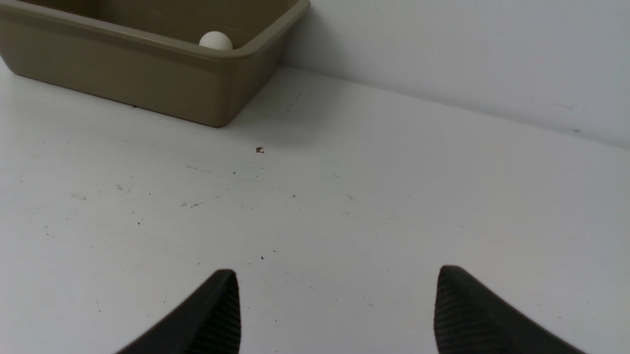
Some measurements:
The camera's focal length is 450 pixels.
What's farther from the viewpoint: pixel 22,334 or pixel 484,307?
A. pixel 484,307 B. pixel 22,334

B

How far into the scene is pixel 18,193, counting from the camera?
A. 26.1 inches B. 13.2 inches

B

Quick check: how far is pixel 18,193 from pixel 614,143?
A. 13.0 inches B. 6.8 inches C. 24.8 inches

C

Is pixel 367,161 or pixel 614,143 the nearer one?
A. pixel 367,161 B. pixel 614,143

A

